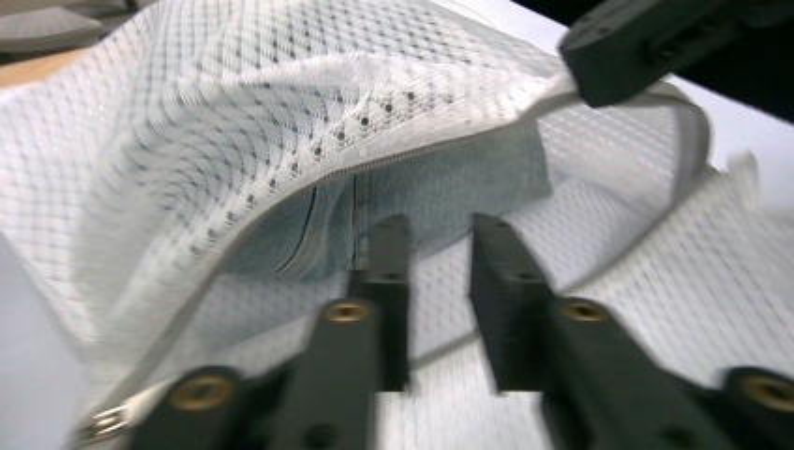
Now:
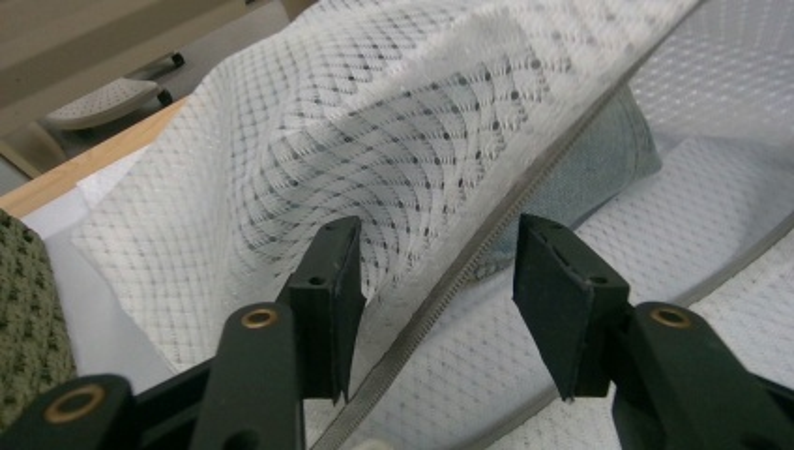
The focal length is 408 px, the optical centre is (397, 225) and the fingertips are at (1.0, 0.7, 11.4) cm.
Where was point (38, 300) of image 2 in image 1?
out of view
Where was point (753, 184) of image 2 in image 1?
[619, 221]
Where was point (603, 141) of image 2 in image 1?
[503, 159]
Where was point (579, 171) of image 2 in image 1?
[479, 181]
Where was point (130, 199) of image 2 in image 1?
[27, 116]
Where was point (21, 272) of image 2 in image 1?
out of view
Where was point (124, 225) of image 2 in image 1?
[14, 141]
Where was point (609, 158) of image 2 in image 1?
[506, 175]
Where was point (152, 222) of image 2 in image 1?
[49, 144]
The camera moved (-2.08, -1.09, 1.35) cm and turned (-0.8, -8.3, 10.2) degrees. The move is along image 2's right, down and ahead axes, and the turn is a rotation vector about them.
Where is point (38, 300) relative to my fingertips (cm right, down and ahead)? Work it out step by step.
In image 1: out of view, so can't triangulate
Depth ≈ 22.7 cm
Right of the camera ≈ -20.2 cm
Down from the camera ≈ 4.2 cm
From the fingertips = (right, down, depth) - fingertips = (-20.2, 4.2, 22.7) - (1.0, 0.7, 11.4) = (-21.2, 3.5, 11.3) cm
If I closed now, would that point be between the fingertips? no
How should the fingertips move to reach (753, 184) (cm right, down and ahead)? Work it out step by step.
In image 1: (619, 221)
Lens distortion: small
Corrected for the turn = (619, 221) rotated by (0.8, 8.3, -10.2) degrees = (697, 166)
Shift in x = 697 - 753 = -56 px
Pixels from centre = 697 - 397 = 300 px
Depth = (focal length * move right - pixels from centre * move ahead) / shift = (408 * (-2.08) - 300 * 1.35) / (-56) = (-848.64 - 405) / (-56) = -1253.64 / (-56) = 22.4 cm
Right of the camera ≈ 19.8 cm
Down from the camera ≈ -2.3 cm
From the fingertips = (right, down, depth) - fingertips = (19.8, -2.3, 22.4) - (1.0, 0.7, 11.4) = (18.8, -3.0, 11.0) cm
If I closed now, would that point be between the fingertips? no
